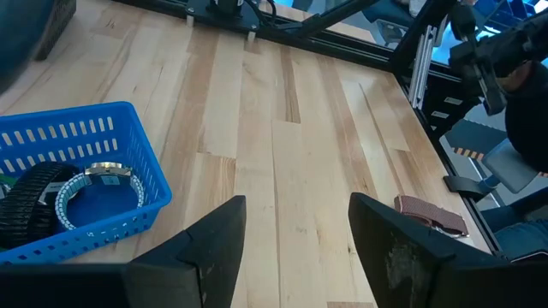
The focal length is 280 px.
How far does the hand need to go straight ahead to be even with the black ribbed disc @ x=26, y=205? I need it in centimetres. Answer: 6.7 cm
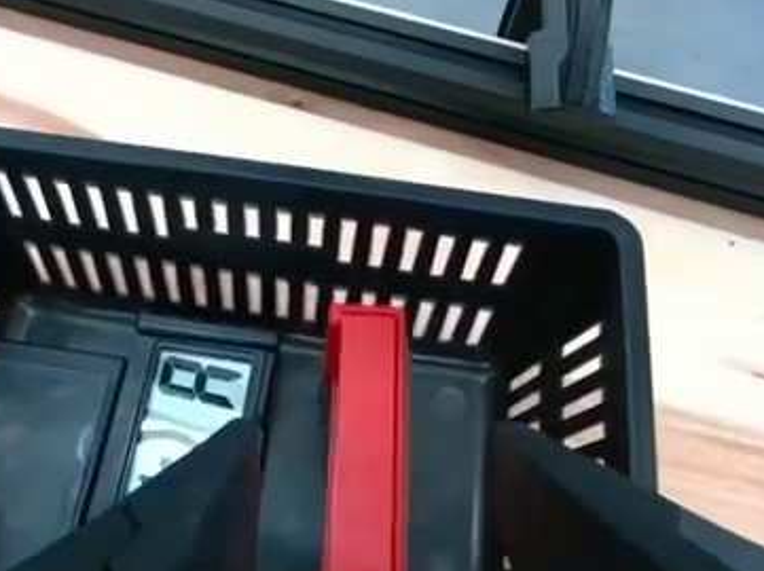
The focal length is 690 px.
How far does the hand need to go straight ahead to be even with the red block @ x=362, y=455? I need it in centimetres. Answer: 2.4 cm
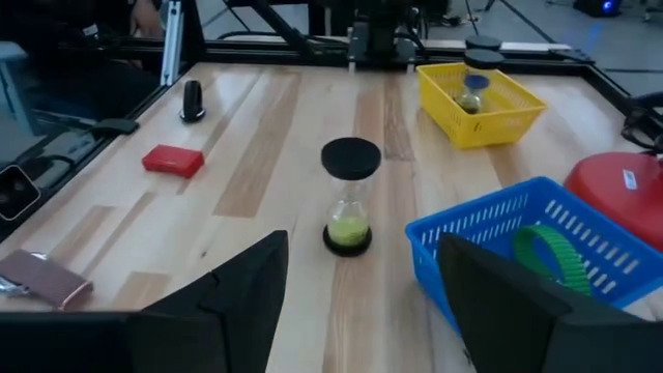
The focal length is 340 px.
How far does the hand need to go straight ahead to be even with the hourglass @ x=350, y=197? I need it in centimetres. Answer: 15.8 cm
